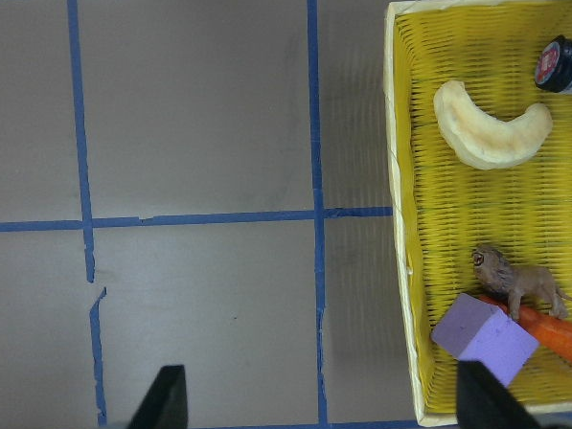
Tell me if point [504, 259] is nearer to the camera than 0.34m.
no

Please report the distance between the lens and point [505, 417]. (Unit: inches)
4.5in

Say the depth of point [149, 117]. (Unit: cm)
45.4cm

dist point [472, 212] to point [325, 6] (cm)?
25.6cm

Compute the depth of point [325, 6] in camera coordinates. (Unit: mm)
443mm

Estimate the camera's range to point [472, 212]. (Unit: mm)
457mm

